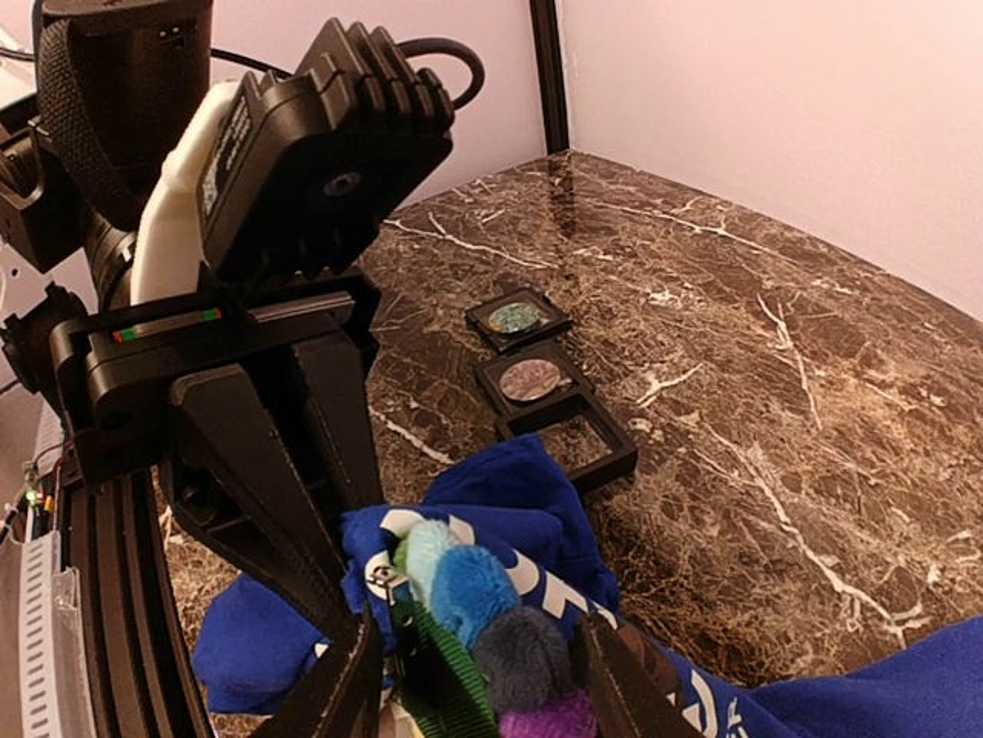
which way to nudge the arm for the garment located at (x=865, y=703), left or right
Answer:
right
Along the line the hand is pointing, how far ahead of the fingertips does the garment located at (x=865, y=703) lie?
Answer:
~1.4 centimeters
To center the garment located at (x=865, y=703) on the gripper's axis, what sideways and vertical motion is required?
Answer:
16.8 centimeters right and 10.9 centimeters down
